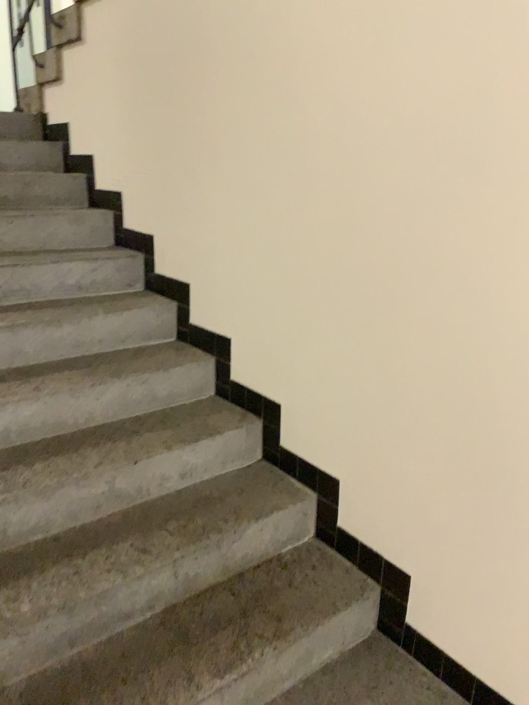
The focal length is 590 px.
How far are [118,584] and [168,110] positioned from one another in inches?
68.2

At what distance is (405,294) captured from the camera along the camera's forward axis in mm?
1535

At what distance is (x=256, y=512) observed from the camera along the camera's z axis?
1843mm

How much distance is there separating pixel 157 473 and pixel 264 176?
1.02 metres

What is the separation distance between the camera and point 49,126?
334 centimetres

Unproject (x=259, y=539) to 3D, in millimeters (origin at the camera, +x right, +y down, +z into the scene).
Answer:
(-14, 611, 1836)

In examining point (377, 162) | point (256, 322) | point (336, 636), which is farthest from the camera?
point (256, 322)

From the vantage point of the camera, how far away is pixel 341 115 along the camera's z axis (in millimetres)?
1604

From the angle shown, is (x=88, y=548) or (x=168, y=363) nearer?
(x=88, y=548)

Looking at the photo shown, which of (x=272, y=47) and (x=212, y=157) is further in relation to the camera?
(x=212, y=157)

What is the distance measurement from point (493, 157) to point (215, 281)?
119cm

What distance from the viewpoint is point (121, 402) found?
208 centimetres

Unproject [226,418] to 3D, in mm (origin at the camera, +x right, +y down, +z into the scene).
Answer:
(-137, 270, 2145)

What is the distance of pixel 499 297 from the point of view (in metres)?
1.32

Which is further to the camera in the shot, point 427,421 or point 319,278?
point 319,278

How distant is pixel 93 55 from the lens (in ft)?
9.12

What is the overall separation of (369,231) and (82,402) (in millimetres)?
1107

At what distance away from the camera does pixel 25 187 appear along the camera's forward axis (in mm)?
2881

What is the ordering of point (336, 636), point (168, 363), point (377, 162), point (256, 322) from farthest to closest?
point (168, 363) > point (256, 322) > point (336, 636) > point (377, 162)

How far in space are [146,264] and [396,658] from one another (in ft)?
6.04

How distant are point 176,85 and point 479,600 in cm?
200

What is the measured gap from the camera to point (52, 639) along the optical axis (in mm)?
1448

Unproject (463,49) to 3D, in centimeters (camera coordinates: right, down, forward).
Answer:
(44, -65, 129)
